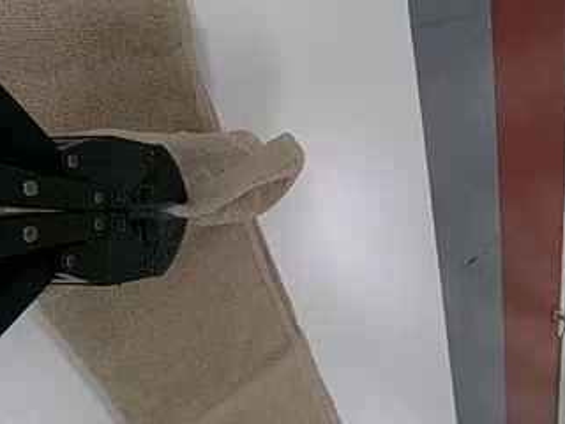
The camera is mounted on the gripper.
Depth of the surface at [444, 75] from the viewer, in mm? 1635 mm
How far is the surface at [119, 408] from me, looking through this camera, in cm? 32 cm
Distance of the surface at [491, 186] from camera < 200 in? Yes
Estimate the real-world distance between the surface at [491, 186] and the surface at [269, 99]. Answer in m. 2.02 m
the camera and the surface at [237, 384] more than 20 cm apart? Yes
